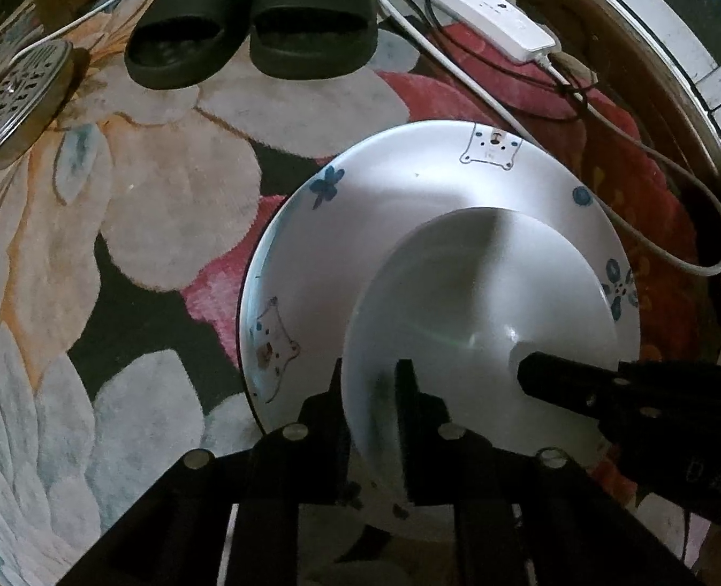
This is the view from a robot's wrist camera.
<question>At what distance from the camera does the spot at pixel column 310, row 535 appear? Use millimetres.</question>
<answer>144 millimetres</answer>
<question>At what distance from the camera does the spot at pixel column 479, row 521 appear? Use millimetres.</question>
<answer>48 millimetres</answer>
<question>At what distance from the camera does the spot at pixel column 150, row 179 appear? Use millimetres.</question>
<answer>166 millimetres</answer>
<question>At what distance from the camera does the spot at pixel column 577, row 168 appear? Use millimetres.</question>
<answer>229 millimetres</answer>
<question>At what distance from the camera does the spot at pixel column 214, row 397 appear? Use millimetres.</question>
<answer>152 millimetres</answer>
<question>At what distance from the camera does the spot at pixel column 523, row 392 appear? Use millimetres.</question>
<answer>131 millimetres</answer>
